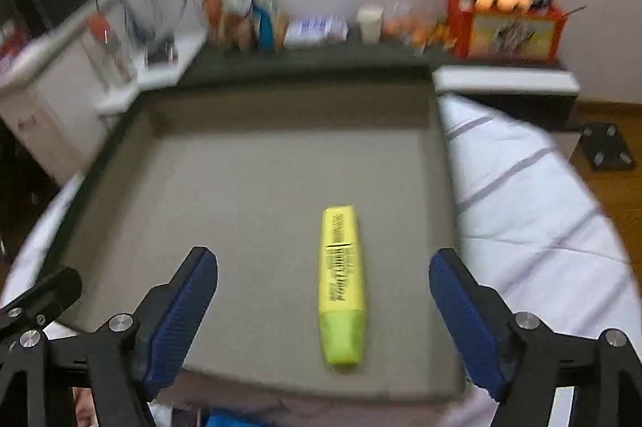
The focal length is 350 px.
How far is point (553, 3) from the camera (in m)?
0.766
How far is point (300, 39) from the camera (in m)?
1.026
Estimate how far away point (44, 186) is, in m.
1.447
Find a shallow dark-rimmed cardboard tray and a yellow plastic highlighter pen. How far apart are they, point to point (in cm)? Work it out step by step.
Shallow dark-rimmed cardboard tray: at (445, 139), depth ≈ 20.9 cm
Yellow plastic highlighter pen: at (342, 284), depth ≈ 19.5 cm
Offset across the image ≈ 10.9 cm
Depth offset = 20.9 - 19.5 = 1.4 cm
Straight-line distance = sqrt(offset across the image^2 + depth offset^2) = sqrt(10.9^2 + 1.4^2) = 11.0 cm
